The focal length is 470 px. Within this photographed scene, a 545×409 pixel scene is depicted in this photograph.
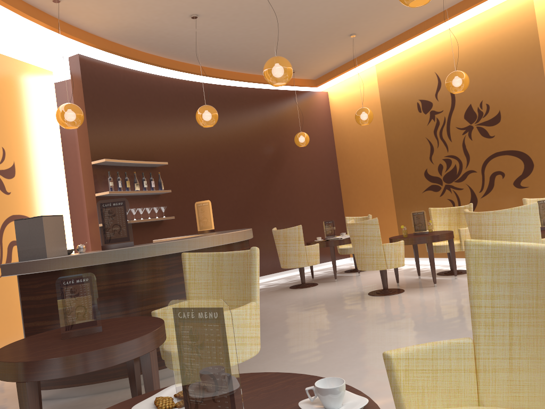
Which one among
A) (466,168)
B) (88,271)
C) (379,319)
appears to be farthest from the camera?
(466,168)

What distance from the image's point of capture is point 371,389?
3.05 metres

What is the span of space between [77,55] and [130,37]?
0.76m

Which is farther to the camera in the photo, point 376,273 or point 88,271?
point 376,273

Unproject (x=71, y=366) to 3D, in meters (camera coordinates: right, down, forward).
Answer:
(-0.92, 0.74, 2.16)

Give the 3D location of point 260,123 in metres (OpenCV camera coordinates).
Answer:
(-0.24, -1.61, 9.42)

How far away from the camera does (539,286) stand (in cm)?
149

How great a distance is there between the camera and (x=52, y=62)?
6946 mm

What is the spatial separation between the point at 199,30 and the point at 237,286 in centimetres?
473

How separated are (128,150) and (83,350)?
17.5 ft

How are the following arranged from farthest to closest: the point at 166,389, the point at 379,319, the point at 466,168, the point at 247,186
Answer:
the point at 247,186
the point at 466,168
the point at 379,319
the point at 166,389

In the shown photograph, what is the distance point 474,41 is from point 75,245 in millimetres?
7058

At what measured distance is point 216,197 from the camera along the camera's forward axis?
854 centimetres

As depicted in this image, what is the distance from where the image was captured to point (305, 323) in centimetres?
513

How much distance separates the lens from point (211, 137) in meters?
8.62

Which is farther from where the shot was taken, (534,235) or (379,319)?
(379,319)

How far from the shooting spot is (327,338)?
442 centimetres

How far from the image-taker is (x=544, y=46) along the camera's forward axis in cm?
648

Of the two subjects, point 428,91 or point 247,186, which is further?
point 247,186

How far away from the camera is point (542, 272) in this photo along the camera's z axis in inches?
58.4

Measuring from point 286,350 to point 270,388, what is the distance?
9.46 ft

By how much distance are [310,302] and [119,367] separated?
3135mm

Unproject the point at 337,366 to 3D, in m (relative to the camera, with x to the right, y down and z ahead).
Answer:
(0.50, 1.23, 3.60)
